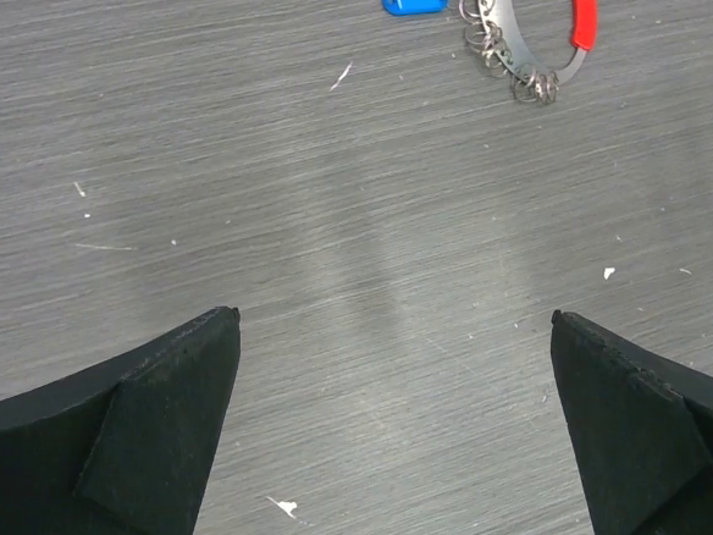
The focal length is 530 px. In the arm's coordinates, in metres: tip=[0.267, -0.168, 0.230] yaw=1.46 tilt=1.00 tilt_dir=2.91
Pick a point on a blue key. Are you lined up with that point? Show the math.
Blue key: at (408, 0)
Where the gripper would land if lowered vertically: (341, 316)
Gap right in the image ≈ 0.043 m
Gap up in the image ≈ 0.223 m
Image right, in the arm's axes = (cos(yaw), sin(yaw)) = (cos(1.46), sin(1.46)) = (0.111, 0.994)
Image up, in the arm's axes = (-sin(yaw), cos(yaw)) = (-0.994, 0.111)
Move = gap right × image right + gap up × image up = 0.043 × (0.111, 0.994) + 0.223 × (-0.994, 0.111) = (-0.217, 0.067) m
New position = tip + move = (0.267, -0.168) + (-0.217, 0.067) = (0.050, -0.101) m
Length of the move = √((-0.217)² + 0.067²) = 0.227 m
Lined up (within 0.02 m)? 0.227 ≥ 0.02, so no
